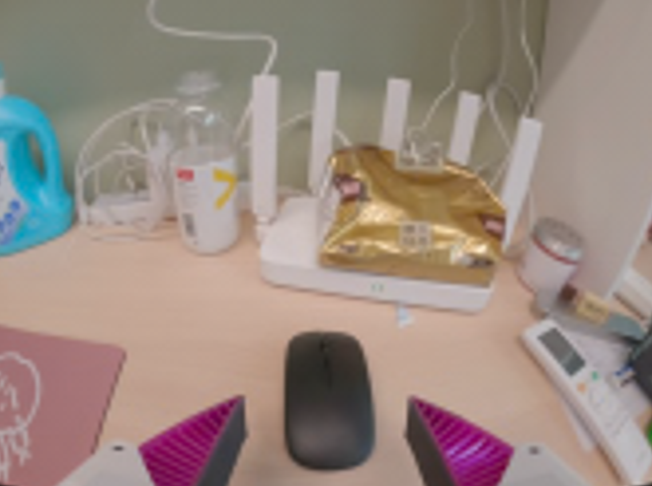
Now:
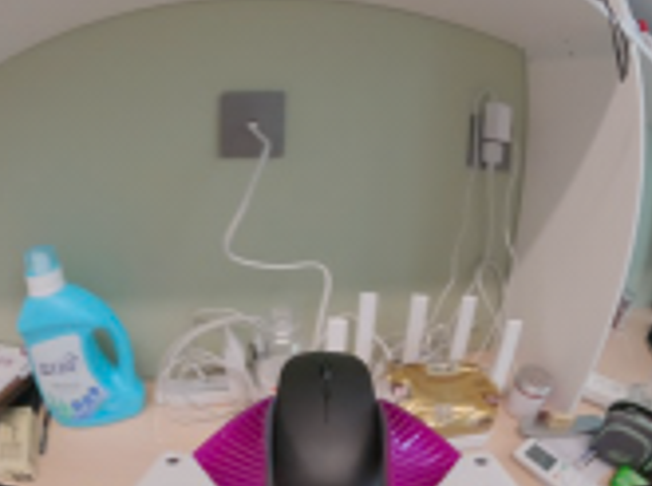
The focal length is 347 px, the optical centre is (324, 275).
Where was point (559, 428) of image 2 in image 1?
[589, 320]
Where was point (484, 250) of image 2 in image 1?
[499, 71]
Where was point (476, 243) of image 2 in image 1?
[488, 58]
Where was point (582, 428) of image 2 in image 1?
[619, 331]
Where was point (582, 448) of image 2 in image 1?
[618, 361]
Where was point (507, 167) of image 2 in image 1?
out of view
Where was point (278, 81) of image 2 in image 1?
out of view
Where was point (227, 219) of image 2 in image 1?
[171, 5]
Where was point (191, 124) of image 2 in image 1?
out of view
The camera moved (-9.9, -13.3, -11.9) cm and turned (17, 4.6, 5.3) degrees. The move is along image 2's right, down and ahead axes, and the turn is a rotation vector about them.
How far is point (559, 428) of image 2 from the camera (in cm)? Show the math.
Match in image 1: (589, 320)
Lens distortion: too large to triangulate
Estimated depth ≈ 40.8 cm
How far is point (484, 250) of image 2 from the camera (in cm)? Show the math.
Match in image 1: (499, 71)
Lens distortion: too large to triangulate
Estimated depth ≈ 57.3 cm
